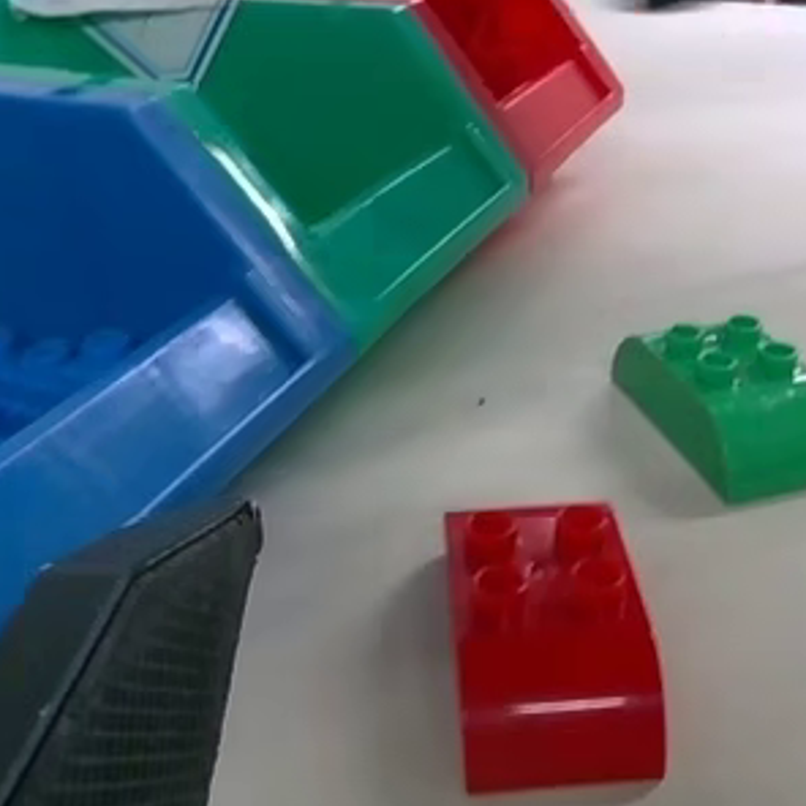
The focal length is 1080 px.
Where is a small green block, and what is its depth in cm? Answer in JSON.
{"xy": [731, 393], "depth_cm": 24.6}
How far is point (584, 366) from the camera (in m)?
0.29
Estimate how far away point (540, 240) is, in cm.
37.4
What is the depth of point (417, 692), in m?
0.19
